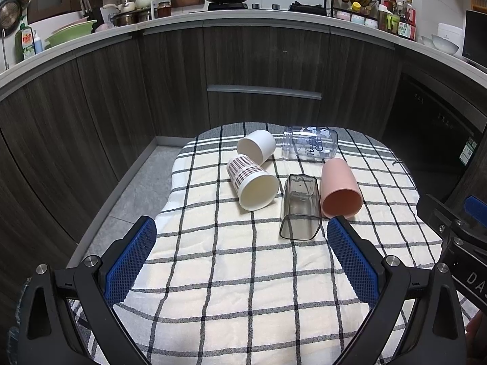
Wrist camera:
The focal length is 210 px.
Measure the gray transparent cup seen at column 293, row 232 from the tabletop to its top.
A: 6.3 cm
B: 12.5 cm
A: 6.3 cm
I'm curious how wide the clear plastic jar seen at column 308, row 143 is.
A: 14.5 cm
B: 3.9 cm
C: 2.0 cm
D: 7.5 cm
D: 7.5 cm
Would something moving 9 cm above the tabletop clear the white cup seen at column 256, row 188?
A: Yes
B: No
A: Yes
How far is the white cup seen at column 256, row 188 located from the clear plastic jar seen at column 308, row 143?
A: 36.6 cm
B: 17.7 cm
B: 17.7 cm
